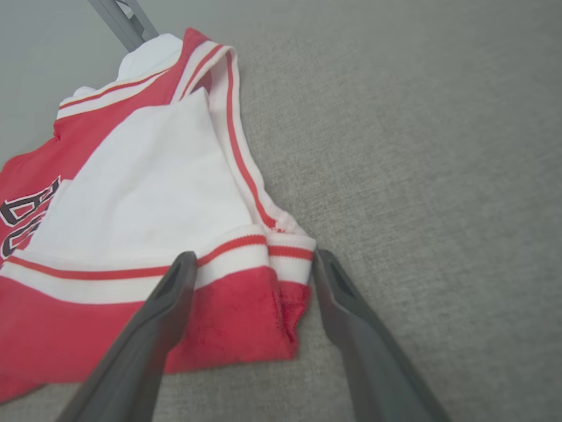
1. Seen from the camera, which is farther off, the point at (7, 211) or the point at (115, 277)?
The point at (7, 211).
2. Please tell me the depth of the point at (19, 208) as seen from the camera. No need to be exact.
20 cm.
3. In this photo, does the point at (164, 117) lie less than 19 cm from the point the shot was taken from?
Yes.
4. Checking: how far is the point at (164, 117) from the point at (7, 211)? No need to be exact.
17 cm.
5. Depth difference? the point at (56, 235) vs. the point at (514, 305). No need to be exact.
6 cm.
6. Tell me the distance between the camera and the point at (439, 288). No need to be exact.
8 cm.
